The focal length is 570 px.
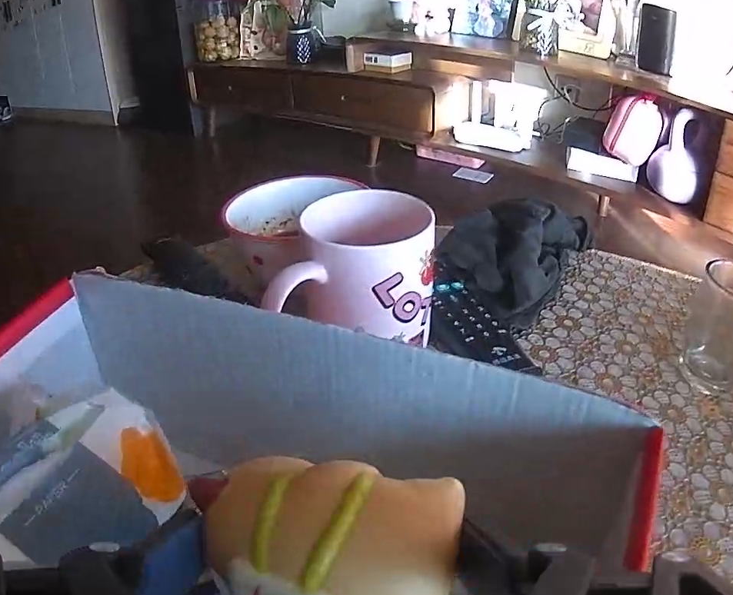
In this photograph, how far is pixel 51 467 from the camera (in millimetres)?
167

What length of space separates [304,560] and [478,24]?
6.355ft

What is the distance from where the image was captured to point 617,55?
152.4 cm

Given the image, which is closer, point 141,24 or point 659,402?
point 659,402

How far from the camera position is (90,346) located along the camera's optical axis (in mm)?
286

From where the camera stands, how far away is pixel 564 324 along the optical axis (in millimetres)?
405

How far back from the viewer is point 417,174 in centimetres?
192.7

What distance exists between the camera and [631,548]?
0.139 meters

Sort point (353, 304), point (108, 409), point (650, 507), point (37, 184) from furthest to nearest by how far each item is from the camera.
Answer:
1. point (37, 184)
2. point (353, 304)
3. point (108, 409)
4. point (650, 507)

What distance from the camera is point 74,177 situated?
221.2 centimetres

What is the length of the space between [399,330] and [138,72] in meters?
2.622

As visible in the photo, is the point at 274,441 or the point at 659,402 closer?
the point at 274,441

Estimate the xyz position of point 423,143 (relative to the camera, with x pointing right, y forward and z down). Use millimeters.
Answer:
(183, 1788, -495)

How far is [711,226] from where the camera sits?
1.313m

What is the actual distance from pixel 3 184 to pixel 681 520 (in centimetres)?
286.1

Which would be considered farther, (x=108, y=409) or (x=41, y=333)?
(x=41, y=333)

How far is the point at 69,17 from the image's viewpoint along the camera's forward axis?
2.550 m

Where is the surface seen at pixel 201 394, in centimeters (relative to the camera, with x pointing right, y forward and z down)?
(-8.1, 27.1, 4.7)

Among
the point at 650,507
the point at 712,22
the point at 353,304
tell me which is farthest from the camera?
the point at 712,22

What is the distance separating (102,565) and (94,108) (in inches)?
128.98

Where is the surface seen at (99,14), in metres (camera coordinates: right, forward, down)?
(-1.286, 2.415, -1.481)

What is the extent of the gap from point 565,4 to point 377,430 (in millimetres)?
1716

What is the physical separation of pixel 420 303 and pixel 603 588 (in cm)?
26.9
